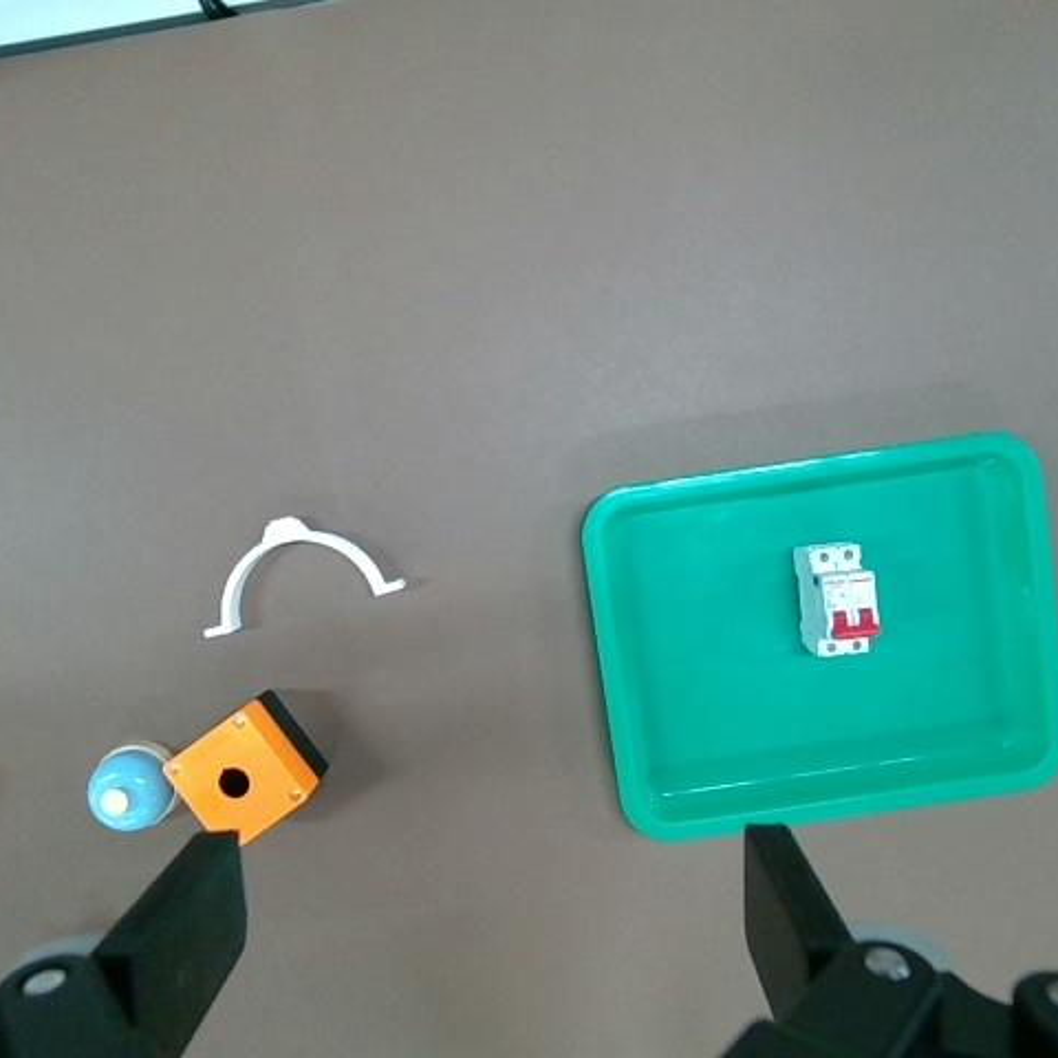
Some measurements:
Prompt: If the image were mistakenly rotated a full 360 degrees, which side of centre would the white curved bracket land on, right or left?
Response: Left

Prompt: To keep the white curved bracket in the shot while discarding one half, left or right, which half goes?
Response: Right

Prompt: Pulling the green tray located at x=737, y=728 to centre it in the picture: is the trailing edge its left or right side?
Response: Right

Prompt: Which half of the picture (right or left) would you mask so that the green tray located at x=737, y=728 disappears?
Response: Right

